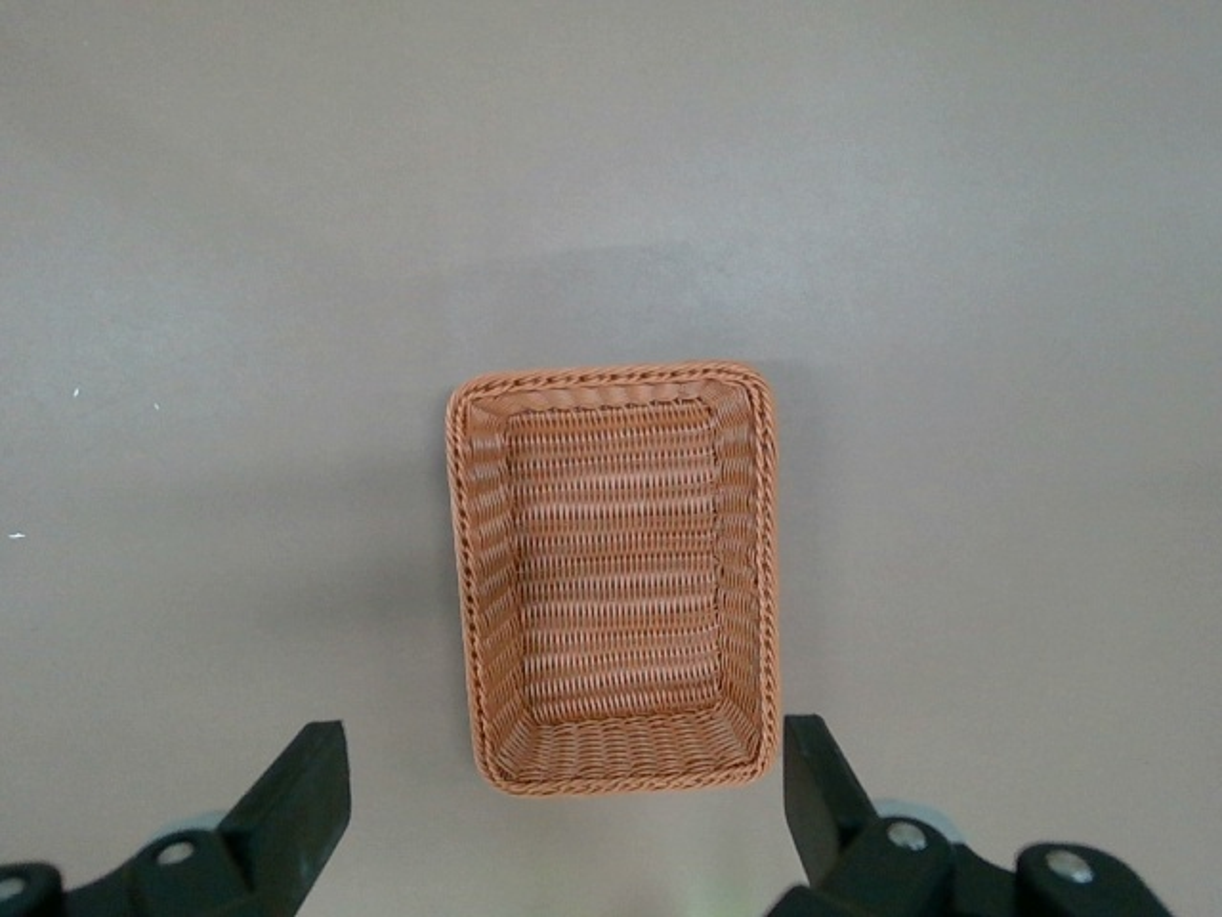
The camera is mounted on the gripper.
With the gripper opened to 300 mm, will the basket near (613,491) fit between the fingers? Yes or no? Yes
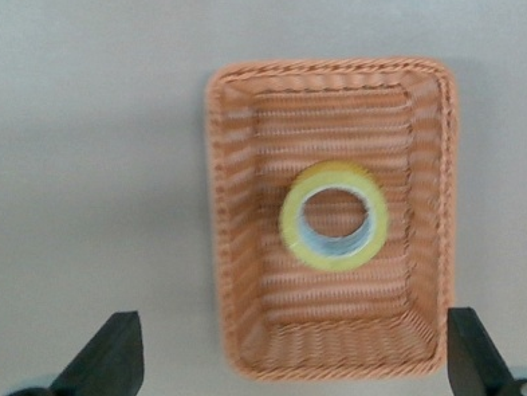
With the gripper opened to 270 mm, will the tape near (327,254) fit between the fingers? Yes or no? Yes
